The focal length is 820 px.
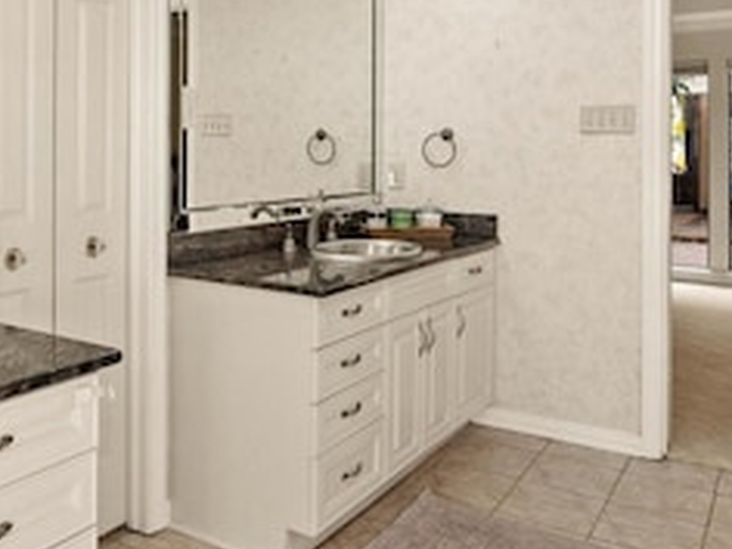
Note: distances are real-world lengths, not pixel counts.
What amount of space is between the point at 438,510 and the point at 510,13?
2073 millimetres

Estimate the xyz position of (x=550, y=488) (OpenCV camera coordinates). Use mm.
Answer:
(633, 746, 3303)

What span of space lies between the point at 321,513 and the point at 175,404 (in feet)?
1.90

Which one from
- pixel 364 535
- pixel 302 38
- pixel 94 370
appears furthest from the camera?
pixel 302 38

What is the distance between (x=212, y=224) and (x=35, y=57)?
96 cm

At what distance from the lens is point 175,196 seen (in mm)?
2701

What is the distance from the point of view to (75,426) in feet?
5.32

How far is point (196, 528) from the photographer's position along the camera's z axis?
273 cm

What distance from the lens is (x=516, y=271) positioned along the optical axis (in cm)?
380

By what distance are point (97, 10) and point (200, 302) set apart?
38.9 inches

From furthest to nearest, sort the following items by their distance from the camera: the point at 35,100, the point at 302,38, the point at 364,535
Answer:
the point at 302,38, the point at 364,535, the point at 35,100

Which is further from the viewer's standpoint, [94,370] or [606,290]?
[606,290]

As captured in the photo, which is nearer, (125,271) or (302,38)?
(125,271)

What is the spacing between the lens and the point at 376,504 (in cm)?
306

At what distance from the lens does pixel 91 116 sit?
7.79 feet

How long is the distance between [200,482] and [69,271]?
2.67 feet

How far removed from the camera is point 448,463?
3483mm

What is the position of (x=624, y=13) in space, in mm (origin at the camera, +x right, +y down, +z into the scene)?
(1033, -1086, 3411)

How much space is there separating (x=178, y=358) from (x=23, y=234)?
72 centimetres

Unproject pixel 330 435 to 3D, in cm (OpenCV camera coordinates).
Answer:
(-13, 47, 259)

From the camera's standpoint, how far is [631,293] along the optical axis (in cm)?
359

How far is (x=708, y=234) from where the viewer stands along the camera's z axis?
26.5 feet

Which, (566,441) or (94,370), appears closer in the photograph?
(94,370)
